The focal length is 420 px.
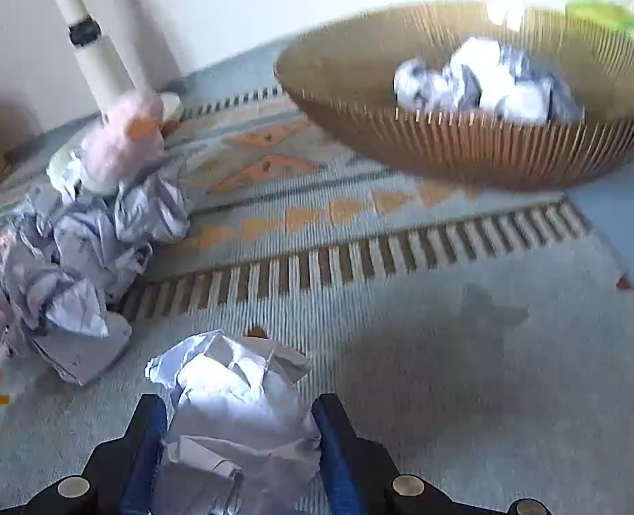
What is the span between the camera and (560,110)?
0.23m

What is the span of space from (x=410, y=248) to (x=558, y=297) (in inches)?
3.07

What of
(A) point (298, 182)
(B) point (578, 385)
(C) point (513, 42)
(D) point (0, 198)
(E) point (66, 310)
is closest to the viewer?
(B) point (578, 385)

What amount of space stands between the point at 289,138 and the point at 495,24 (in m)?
0.22

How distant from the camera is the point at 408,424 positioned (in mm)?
143

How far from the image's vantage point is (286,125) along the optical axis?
345 mm

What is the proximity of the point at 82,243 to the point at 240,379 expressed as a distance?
0.17m

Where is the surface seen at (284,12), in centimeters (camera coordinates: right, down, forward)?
(-2.5, -29.2, 44.4)

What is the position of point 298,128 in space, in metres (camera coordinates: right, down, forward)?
(-0.012, -0.106, 0.337)

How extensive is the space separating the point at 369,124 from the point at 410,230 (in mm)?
65

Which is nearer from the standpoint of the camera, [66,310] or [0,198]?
[66,310]

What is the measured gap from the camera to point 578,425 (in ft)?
0.42

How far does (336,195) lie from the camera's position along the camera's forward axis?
0.839ft

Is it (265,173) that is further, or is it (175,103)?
(175,103)

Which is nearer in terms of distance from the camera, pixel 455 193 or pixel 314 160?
pixel 455 193

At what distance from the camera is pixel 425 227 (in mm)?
220

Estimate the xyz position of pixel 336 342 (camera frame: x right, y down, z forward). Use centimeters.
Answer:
(0.9, 3.6, 17.6)

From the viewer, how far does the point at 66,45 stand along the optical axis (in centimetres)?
42.5

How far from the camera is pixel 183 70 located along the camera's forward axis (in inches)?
18.85

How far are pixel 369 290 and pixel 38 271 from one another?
0.16 m

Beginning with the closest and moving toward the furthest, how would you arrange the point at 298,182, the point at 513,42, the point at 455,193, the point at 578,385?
the point at 578,385, the point at 455,193, the point at 298,182, the point at 513,42

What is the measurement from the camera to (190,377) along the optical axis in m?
0.11

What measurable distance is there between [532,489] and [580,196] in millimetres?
172
